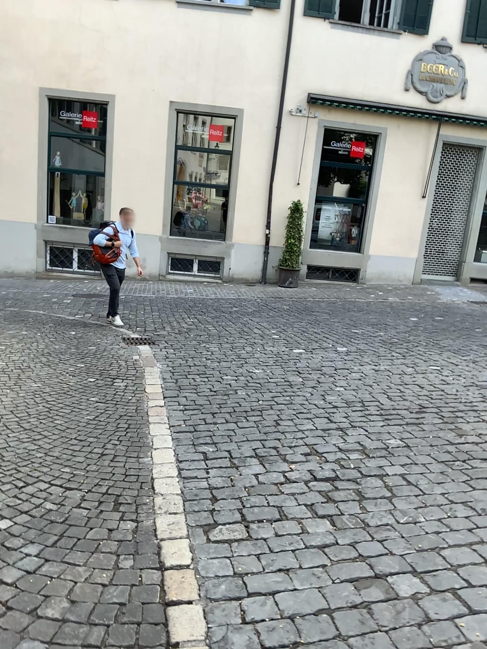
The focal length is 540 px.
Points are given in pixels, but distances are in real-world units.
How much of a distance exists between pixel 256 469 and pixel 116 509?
2.95 feet

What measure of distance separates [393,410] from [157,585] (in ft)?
9.00

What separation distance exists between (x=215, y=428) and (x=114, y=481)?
104 centimetres

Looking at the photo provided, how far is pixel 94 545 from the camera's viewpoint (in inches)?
92.2

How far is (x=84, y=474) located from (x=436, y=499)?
193 cm

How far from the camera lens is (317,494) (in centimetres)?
293

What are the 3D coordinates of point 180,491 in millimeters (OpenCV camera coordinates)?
(-345, 907, 2893)

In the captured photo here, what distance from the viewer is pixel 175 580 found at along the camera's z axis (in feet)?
6.98

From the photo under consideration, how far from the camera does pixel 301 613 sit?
1.97 metres

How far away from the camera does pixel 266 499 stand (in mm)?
2848

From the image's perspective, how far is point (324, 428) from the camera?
3.93 m

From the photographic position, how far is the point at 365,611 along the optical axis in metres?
1.99

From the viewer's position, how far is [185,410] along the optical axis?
13.9ft

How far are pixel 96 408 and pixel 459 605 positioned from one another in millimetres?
2921

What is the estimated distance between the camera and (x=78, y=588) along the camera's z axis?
6.72 feet

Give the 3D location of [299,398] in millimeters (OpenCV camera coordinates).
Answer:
(467, 644, 4605)

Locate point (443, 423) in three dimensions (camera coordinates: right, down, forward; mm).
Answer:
(1506, 762, 4082)
